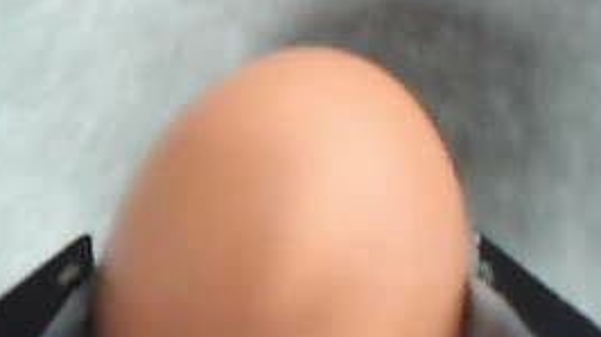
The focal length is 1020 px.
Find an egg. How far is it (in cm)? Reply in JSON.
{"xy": [283, 277], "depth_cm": 10.0}
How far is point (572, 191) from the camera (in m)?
0.143
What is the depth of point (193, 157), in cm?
11.0
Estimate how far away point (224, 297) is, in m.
0.100
